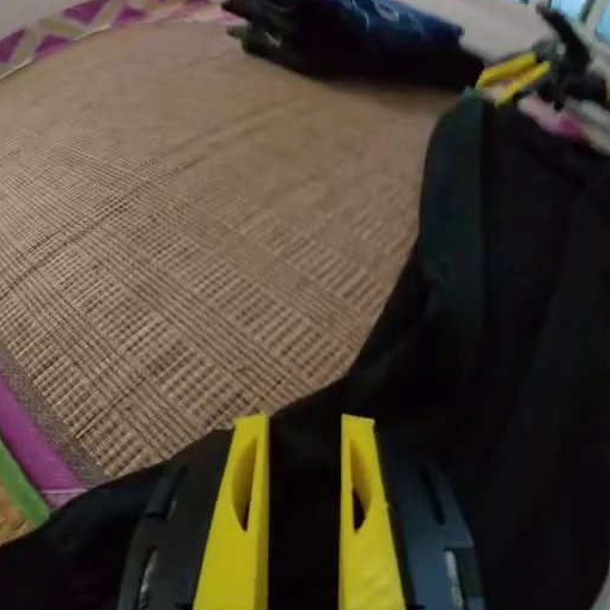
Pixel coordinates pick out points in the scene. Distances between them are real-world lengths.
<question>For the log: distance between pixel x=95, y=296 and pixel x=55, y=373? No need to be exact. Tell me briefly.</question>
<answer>Roughly 6 cm in a straight line.</answer>
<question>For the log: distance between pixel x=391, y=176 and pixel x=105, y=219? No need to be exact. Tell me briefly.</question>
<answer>Roughly 27 cm in a straight line.</answer>
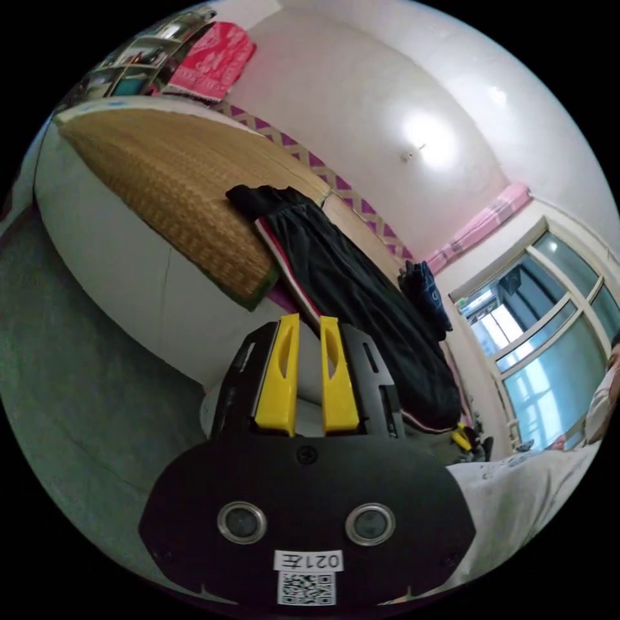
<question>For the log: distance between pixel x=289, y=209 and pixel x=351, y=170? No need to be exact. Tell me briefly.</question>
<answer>Roughly 205 cm in a straight line.</answer>
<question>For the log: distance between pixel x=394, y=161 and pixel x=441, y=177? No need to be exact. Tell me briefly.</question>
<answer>Roughly 61 cm in a straight line.</answer>
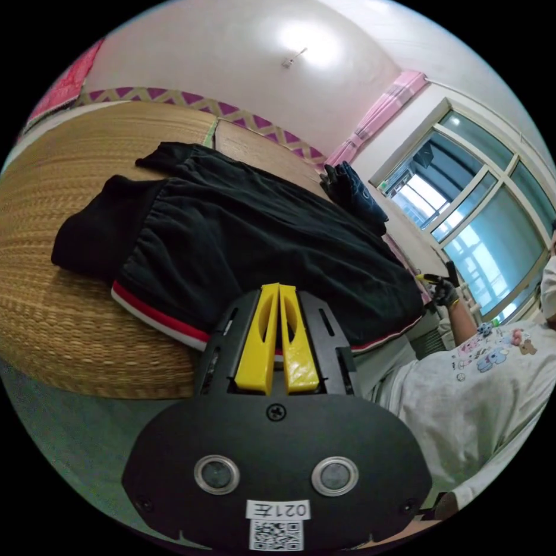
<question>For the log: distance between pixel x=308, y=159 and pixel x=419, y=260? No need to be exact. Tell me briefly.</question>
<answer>Roughly 184 cm in a straight line.</answer>
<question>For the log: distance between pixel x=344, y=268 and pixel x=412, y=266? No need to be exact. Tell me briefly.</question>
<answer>Roughly 134 cm in a straight line.</answer>
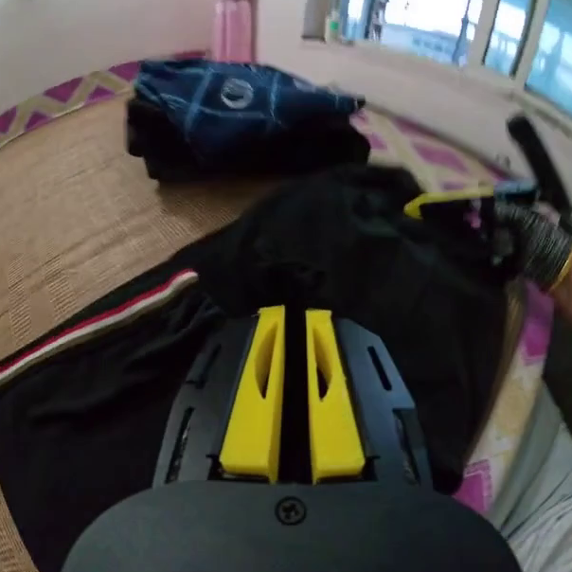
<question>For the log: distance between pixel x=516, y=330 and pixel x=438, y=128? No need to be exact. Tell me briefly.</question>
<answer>Roughly 94 cm in a straight line.</answer>
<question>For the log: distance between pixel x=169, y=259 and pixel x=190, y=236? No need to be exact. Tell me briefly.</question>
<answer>Roughly 6 cm in a straight line.</answer>
